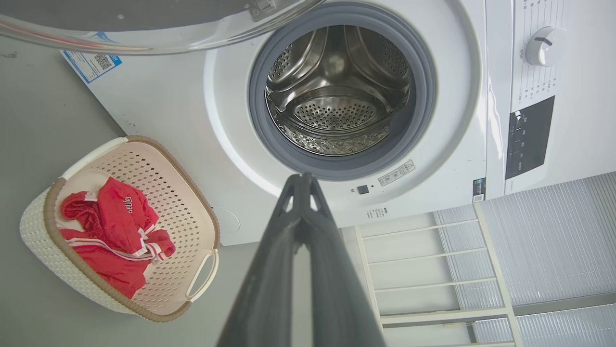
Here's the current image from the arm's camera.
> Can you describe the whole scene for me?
A white front-loading washing machine stands with its door open, showing an empty metal drum. Beside it is a pale laundry basket holding red clothing, and a white rack is on the other side. A dark gripper reaches into the view from the edge of the picture.
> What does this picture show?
It shows a gripper in front of an open white washing machine, with a basket of red clothes next to it.
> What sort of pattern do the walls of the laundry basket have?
The basket's walls are dotted with lots of small holes.
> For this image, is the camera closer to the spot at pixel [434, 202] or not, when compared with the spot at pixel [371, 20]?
no
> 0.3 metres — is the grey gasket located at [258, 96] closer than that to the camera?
no
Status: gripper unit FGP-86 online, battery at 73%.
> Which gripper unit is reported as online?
The unit reported online is FGP-86.
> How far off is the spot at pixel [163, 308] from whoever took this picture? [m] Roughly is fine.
0.41 metres
